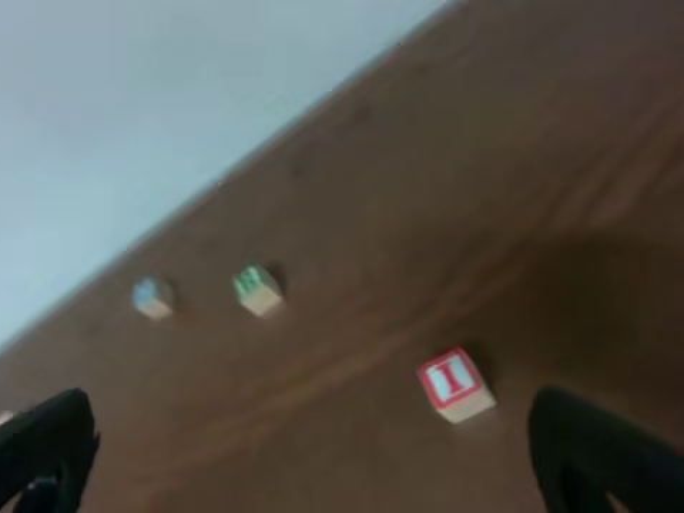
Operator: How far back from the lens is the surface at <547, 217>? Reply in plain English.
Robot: About 34.2cm.
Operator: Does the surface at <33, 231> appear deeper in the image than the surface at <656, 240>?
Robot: Yes
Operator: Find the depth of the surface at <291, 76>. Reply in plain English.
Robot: About 54.7cm.
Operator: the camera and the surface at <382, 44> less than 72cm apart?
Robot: Yes
